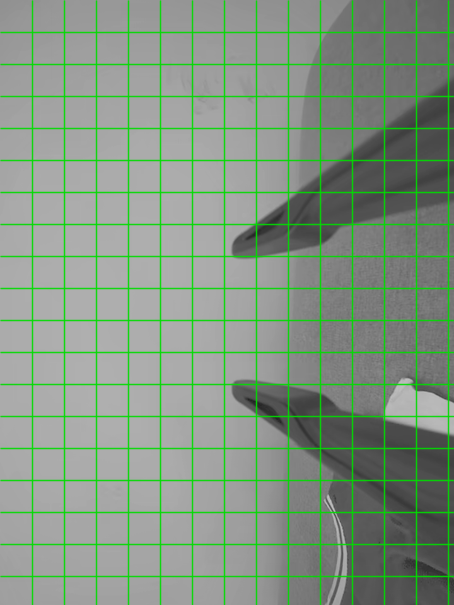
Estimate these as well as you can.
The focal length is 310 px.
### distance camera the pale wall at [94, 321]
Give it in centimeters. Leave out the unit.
53

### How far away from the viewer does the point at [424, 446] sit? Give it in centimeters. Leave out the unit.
6

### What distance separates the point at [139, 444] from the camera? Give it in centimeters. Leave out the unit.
56

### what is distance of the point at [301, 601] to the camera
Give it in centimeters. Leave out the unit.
40

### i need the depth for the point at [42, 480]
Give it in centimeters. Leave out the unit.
51

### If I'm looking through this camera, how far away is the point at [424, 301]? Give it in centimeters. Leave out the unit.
25

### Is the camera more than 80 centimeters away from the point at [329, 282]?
no

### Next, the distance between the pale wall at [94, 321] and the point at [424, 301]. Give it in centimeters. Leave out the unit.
48

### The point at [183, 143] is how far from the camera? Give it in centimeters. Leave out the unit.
57

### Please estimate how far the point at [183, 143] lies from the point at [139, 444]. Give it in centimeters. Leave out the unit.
56

